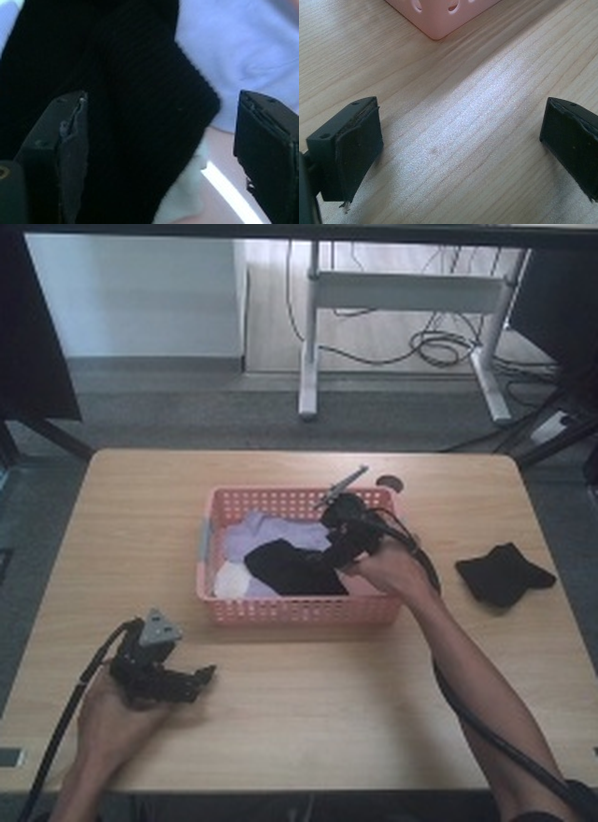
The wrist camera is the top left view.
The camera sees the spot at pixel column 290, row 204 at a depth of 7.5 cm.
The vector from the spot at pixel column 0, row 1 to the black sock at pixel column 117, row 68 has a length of 8.1 cm.
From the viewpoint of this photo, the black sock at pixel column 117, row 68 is 14.4 cm away.
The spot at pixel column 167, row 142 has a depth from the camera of 13.7 cm.
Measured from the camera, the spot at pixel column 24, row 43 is 15.3 cm away.
